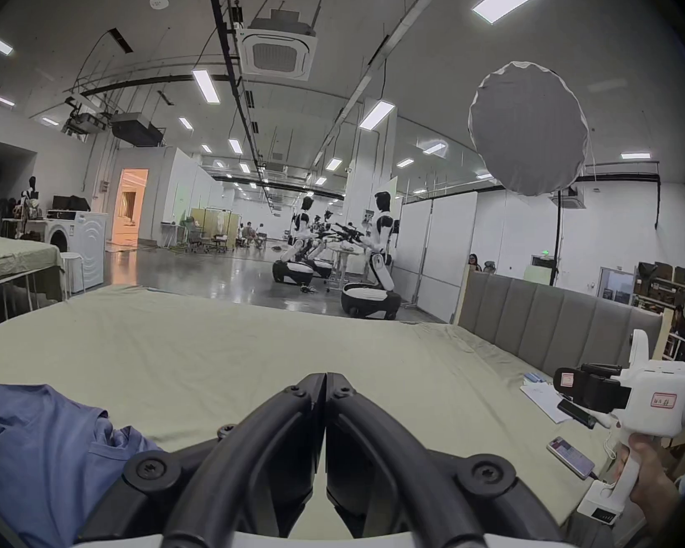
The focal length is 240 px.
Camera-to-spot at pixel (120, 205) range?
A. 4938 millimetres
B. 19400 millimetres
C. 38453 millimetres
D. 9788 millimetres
A
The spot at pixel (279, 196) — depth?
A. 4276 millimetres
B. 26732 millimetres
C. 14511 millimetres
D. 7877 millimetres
D
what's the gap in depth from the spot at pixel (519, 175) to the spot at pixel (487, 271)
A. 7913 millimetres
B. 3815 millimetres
B
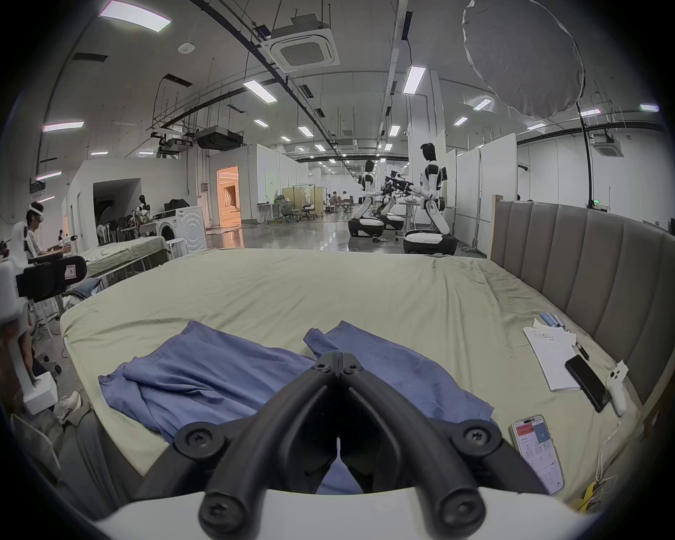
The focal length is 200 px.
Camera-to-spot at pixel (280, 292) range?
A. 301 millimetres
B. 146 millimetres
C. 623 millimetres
C
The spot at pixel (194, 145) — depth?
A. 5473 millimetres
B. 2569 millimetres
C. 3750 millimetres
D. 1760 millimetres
A
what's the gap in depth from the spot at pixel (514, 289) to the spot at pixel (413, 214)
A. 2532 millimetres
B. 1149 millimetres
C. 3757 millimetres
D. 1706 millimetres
C
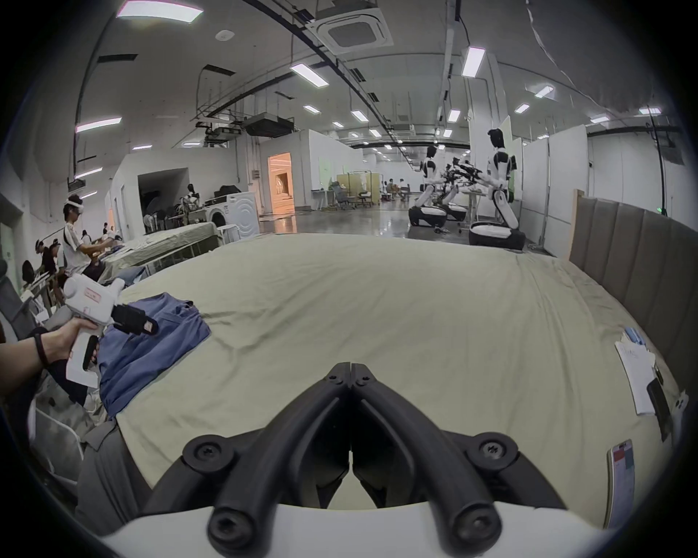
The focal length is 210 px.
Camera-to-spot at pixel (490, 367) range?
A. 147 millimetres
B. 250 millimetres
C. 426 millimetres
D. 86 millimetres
B
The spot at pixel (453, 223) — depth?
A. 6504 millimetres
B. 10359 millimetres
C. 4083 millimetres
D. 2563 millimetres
C
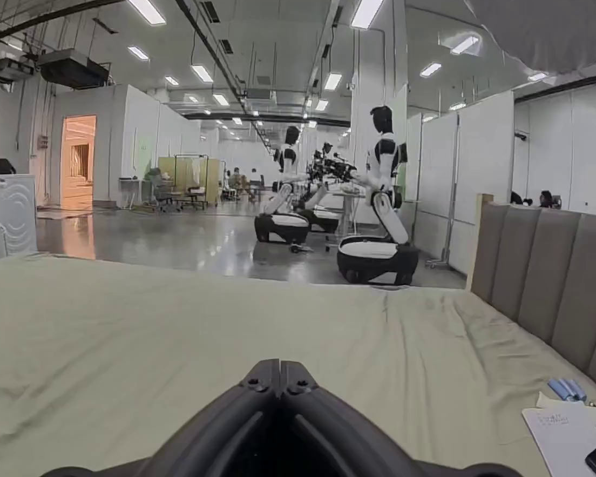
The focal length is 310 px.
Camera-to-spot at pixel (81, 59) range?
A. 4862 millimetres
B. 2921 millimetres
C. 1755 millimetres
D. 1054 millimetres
A
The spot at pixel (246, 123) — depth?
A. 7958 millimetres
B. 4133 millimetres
A
